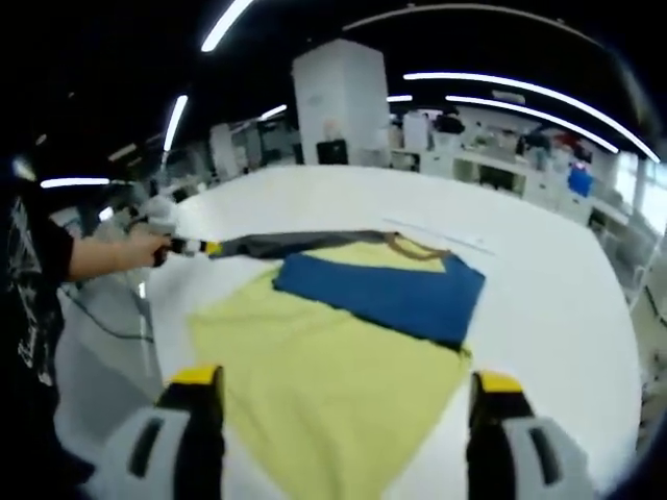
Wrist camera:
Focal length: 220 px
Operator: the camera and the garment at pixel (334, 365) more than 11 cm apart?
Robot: yes
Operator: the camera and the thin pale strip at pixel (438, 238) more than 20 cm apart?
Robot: yes
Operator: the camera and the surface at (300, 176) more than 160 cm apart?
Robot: no
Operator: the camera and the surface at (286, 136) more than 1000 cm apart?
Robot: no
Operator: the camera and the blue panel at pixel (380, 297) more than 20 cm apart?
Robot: yes
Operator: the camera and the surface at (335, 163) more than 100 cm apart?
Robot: yes
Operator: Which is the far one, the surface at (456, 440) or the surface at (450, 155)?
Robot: the surface at (450, 155)
